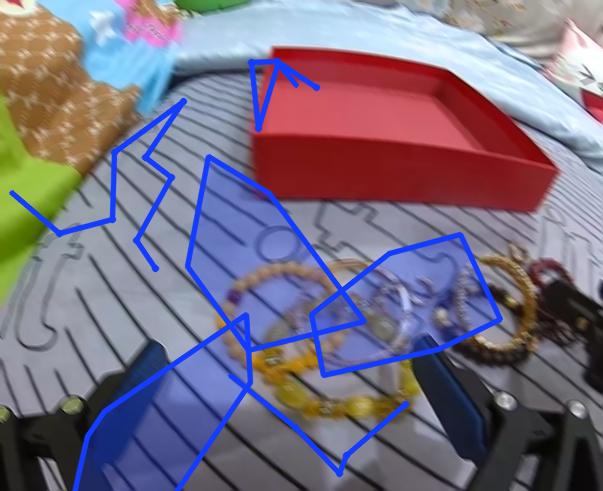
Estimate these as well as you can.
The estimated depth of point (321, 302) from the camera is 15 centimetres.
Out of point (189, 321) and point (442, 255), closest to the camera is point (189, 321).
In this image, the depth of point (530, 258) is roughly 18 centimetres.
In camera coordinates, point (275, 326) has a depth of 13 centimetres.
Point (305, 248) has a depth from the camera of 17 centimetres.
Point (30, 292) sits 13 centimetres from the camera.
